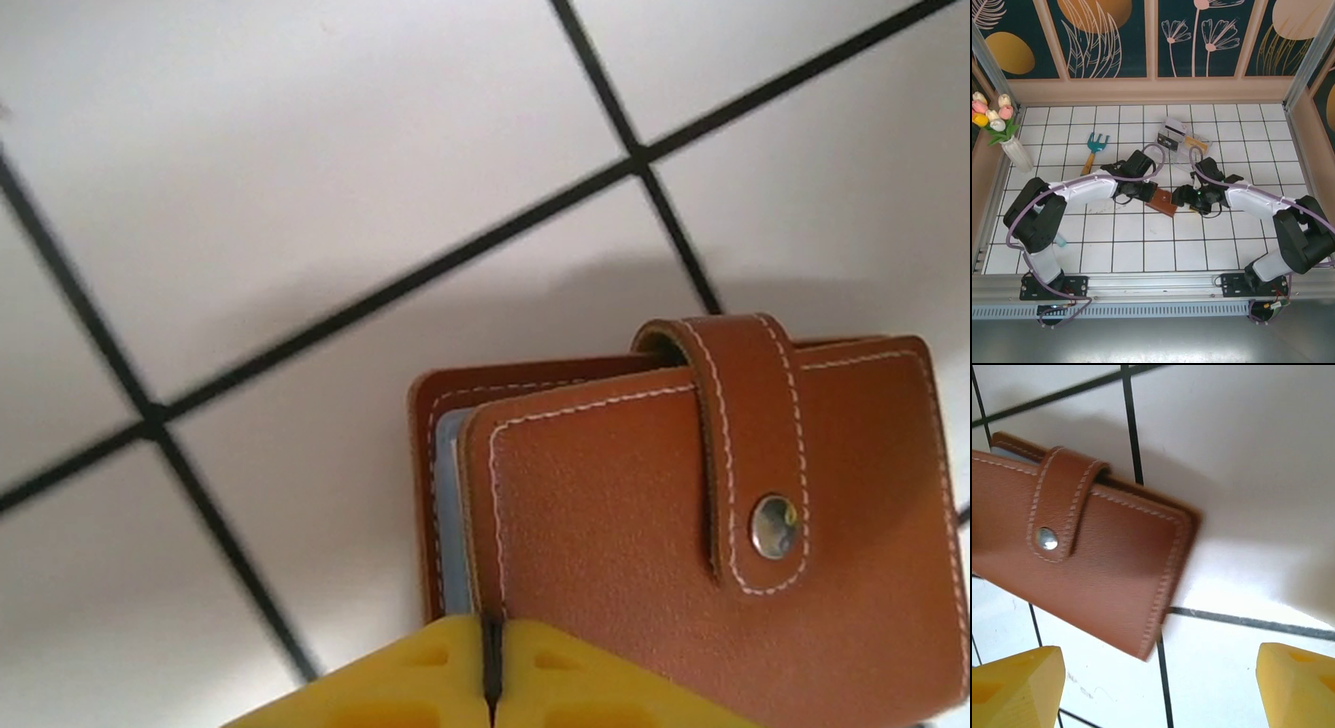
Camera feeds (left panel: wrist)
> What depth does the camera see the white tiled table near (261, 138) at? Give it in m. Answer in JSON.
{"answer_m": 0.128}
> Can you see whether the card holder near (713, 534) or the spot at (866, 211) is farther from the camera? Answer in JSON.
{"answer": "spot at (866, 211)"}
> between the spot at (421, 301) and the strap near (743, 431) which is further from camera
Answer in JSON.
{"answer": "spot at (421, 301)"}
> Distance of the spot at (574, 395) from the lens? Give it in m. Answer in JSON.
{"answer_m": 0.105}
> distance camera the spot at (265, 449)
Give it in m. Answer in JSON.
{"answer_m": 0.127}
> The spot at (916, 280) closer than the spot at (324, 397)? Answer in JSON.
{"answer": false}
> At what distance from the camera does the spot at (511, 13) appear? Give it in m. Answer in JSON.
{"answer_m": 0.138}
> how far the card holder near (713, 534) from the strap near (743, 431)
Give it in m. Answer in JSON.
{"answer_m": 0.016}
